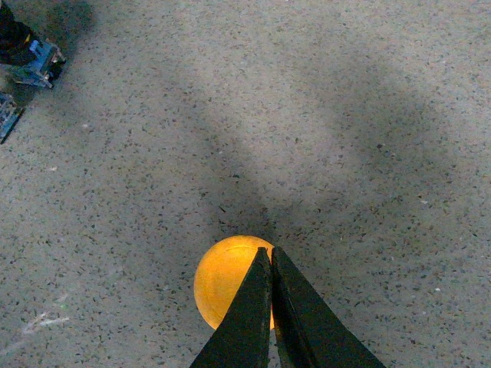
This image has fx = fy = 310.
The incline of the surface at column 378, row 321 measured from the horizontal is 0°.
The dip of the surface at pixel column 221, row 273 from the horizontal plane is 18°.
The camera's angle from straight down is 21°.
